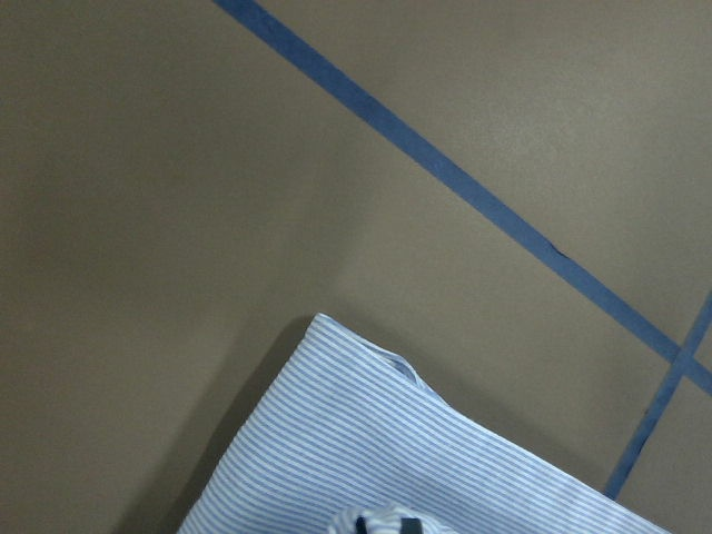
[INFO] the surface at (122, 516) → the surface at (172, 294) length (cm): 8.3
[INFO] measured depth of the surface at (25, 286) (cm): 17.4
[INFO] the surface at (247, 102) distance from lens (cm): 19.2
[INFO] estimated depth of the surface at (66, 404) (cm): 18.0
